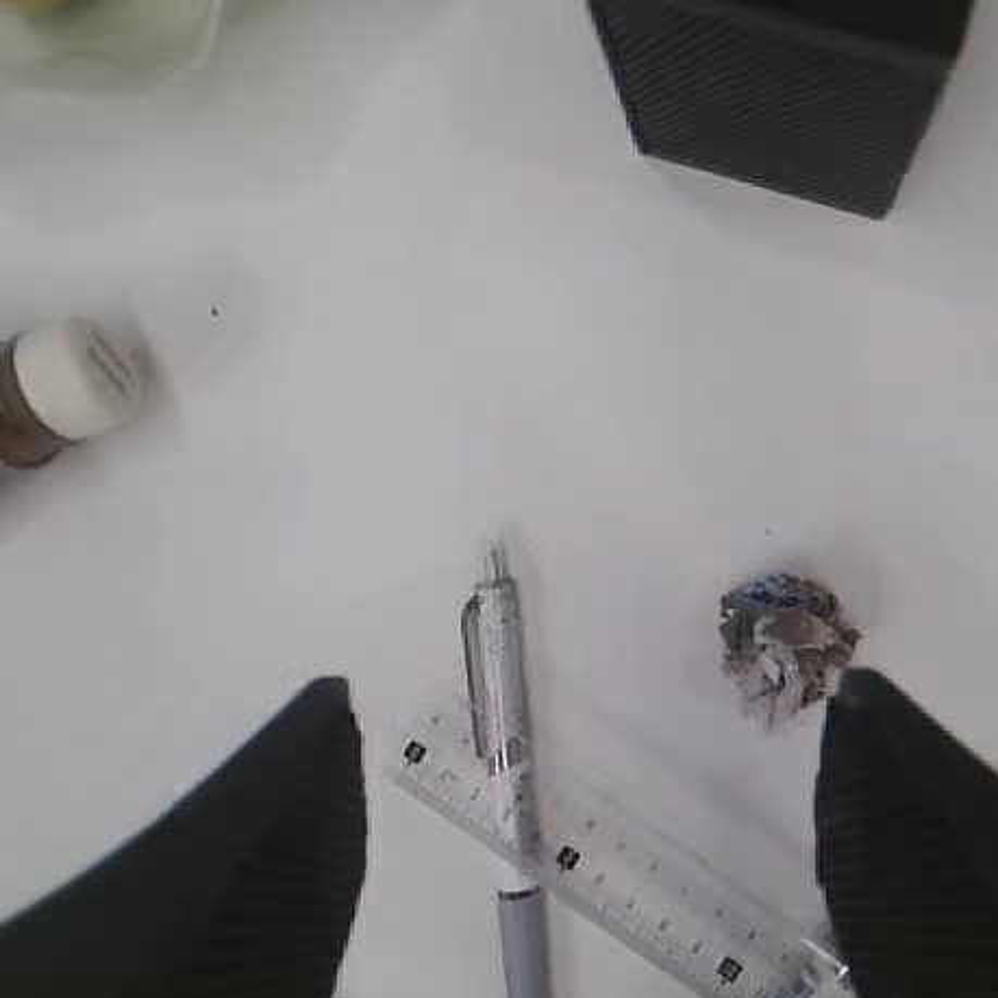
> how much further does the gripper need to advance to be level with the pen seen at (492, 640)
150 mm
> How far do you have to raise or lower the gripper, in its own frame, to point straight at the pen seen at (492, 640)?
down: 88 mm
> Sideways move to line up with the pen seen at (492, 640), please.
left: 23 mm
